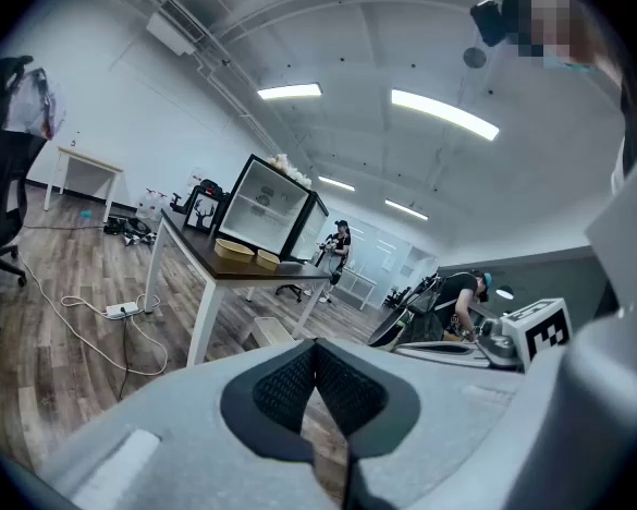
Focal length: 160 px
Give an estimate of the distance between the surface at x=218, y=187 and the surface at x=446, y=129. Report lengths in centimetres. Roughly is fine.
About 453 cm.
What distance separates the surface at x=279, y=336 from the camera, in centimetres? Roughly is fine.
About 144 cm.
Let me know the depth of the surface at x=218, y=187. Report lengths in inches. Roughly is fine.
About 115 in.
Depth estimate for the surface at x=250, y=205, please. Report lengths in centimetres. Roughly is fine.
About 103 cm.
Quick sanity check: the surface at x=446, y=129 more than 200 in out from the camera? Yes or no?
No.
